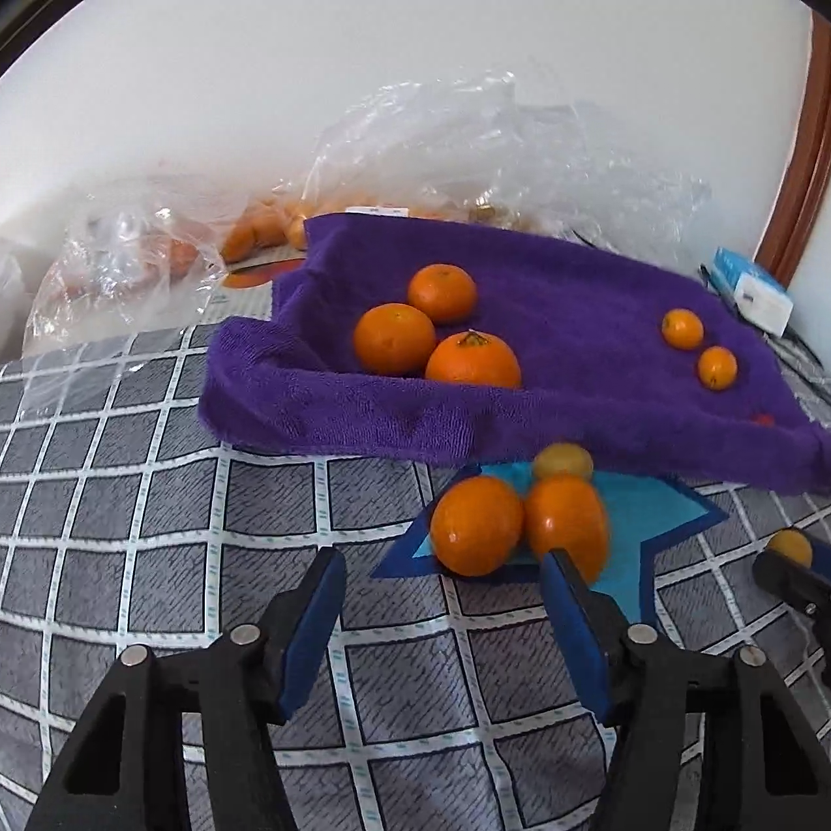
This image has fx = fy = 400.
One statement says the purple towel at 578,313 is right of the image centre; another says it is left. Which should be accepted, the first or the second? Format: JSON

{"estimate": "the first"}

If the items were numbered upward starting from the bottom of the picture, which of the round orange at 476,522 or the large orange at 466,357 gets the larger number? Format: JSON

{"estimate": "the large orange"}

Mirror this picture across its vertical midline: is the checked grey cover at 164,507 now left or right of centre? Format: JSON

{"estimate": "right"}

